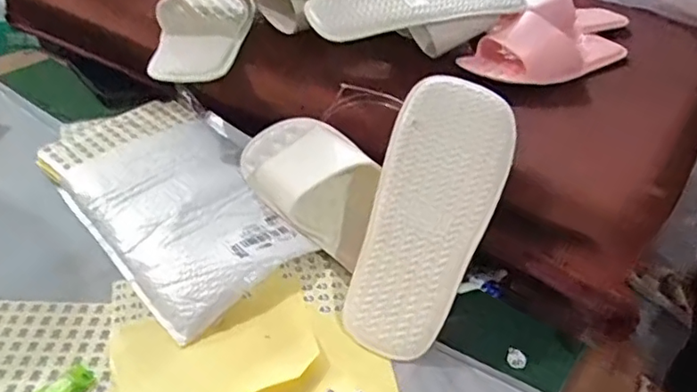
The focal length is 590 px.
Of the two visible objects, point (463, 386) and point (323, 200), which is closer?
point (463, 386)

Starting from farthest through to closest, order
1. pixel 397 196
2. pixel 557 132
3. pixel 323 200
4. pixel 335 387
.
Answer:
pixel 557 132 → pixel 323 200 → pixel 397 196 → pixel 335 387

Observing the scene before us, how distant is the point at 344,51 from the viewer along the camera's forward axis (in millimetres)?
689

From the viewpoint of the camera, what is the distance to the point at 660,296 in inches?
56.08

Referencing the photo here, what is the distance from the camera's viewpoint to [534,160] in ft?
2.117

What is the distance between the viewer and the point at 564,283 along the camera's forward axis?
492 millimetres

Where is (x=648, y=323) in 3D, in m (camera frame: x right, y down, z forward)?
(0.740, 0.315, 1.461)

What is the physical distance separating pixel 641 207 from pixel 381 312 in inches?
10.10

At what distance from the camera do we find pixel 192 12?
80.2 centimetres

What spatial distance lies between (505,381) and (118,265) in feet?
1.226

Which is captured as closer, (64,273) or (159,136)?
(64,273)

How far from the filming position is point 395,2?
699mm

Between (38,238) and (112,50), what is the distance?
0.338 metres

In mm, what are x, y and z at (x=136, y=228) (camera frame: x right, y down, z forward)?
(-211, 32, 590)

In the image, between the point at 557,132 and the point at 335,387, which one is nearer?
the point at 335,387

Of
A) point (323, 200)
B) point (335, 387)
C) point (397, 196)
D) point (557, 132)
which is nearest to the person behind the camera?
point (335, 387)

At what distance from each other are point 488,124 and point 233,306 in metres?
0.281

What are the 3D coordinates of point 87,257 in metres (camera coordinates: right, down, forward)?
(-0.255, 0.061, 0.580)

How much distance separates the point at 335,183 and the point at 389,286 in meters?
0.132

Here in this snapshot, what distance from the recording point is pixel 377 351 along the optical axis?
0.506m

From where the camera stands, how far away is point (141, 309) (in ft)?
1.749

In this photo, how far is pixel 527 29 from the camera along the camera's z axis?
681mm

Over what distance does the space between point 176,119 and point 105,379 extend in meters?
0.353
